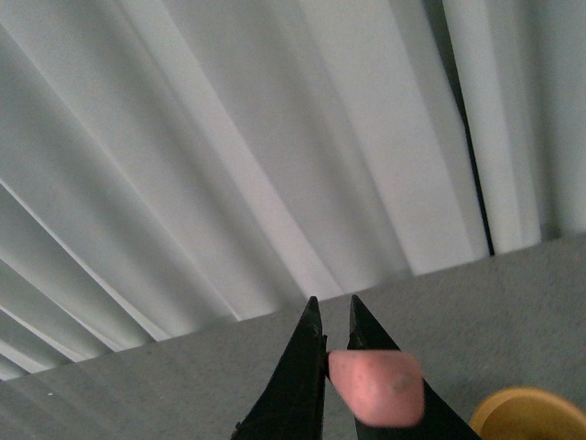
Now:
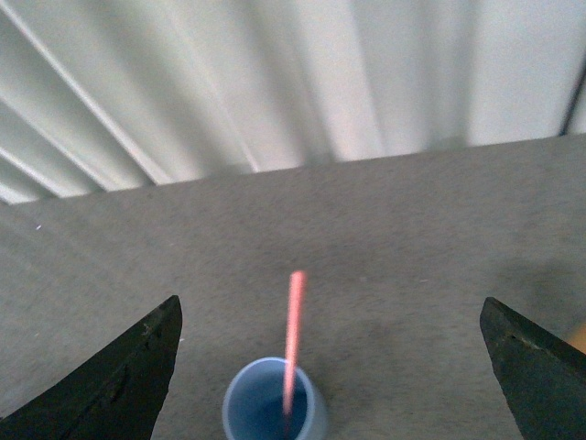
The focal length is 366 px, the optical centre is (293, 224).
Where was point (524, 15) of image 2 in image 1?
[405, 177]
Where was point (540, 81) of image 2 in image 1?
[444, 218]
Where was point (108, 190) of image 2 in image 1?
[115, 351]
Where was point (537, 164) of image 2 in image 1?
[468, 285]
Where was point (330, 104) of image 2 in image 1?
[286, 257]
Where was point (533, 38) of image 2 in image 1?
[421, 191]
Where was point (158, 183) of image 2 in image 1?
[157, 340]
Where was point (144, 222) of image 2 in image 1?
[141, 378]
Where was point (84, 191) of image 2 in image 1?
[94, 354]
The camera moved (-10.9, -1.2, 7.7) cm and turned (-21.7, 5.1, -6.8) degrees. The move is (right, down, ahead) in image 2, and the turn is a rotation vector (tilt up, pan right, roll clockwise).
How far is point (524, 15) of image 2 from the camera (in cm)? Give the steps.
Same point in image 1: (405, 177)
Lens distortion: small
Corrected for the turn = (405, 177) rotated by (21.7, -5.1, 6.8) degrees = (395, 39)
Shift in x = 395 − 524 = -129 px
Pixels from centre = 395 − 293 = 102 px
Depth = (focal length × move right − pixels from centre × move ahead) ÷ shift = (366 × (-10.9) − 102 × 7.7) ÷ (-129) = (-3989.4 − 785.4) ÷ (-129) = -4774.8 ÷ (-129) = 37.0 cm
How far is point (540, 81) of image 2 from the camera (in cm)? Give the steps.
Same point in image 1: (444, 218)
Lens distortion: small
Corrected for the turn = (444, 218) rotated by (21.7, -5.1, 6.8) degrees = (424, 92)
Shift in x = 424 − 540 = -116 px
Pixels from centre = 424 − 293 = 131 px
Depth = (focal length × move right − pixels from centre × move ahead) ÷ shift = (366 × (-10.9) − 131 × 7.7) ÷ (-116) = (-3989.4 − 1008.7) ÷ (-116) = -4998.1 ÷ (-116) = 43.1 cm
